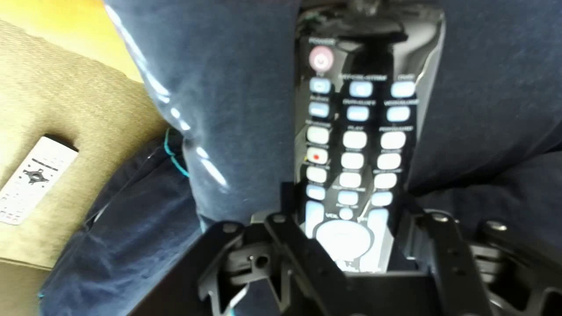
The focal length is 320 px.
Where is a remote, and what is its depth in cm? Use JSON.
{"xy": [369, 43], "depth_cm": 10.6}
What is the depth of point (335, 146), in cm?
12.8
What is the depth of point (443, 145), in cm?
26.3
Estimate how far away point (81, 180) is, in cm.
56.7
